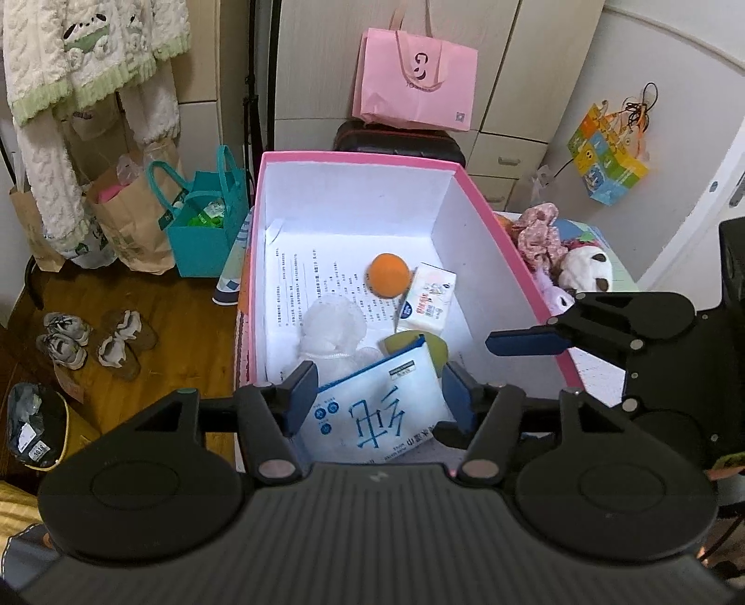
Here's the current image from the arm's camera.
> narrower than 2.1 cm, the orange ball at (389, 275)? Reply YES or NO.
NO.
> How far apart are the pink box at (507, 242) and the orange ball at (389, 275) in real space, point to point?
About 11.5 cm.
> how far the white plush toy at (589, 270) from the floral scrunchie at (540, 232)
About 8.2 cm.
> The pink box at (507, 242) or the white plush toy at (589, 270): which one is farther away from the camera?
The white plush toy.
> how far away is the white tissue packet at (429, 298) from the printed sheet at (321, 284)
About 10.7 cm.
